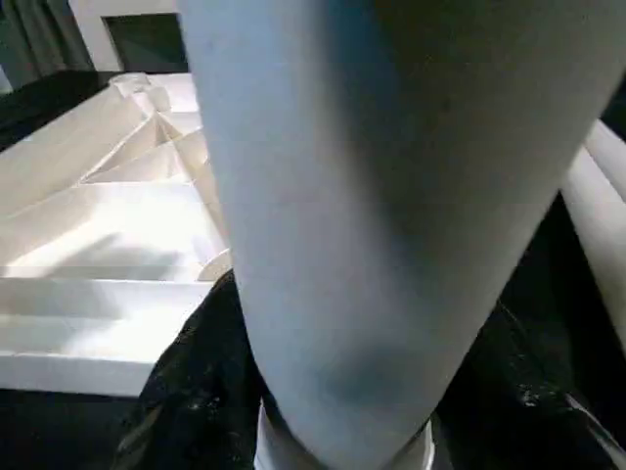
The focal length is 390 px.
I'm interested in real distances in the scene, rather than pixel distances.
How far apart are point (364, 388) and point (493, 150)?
4.5 centimetres

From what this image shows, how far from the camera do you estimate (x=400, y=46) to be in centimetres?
3.5

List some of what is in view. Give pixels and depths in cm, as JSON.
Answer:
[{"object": "leg", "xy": [371, 196], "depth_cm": 4.5}]

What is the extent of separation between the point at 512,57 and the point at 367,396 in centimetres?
5.6

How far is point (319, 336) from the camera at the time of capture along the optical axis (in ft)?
0.199

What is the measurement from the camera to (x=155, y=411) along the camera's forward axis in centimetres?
6.1

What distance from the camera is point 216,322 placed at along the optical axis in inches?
3.10

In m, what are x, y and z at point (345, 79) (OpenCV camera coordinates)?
(0.003, -0.016, 0.038)

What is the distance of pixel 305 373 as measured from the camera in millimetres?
67

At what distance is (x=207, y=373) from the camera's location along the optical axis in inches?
2.66

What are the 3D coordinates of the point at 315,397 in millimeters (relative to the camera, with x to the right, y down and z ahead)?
(0, 29, 70)

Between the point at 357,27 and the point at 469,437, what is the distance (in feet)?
0.235

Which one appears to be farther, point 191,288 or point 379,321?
point 191,288

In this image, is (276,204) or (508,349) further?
(508,349)

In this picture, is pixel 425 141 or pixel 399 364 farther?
pixel 399 364

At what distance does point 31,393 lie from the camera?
22.7cm

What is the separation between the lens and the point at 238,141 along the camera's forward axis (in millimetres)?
48

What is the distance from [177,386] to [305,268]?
0.105 ft
